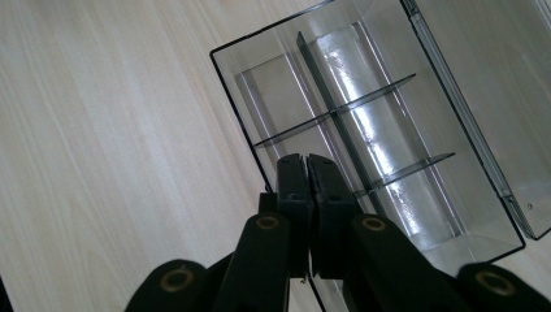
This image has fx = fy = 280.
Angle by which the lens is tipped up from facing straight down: 4°
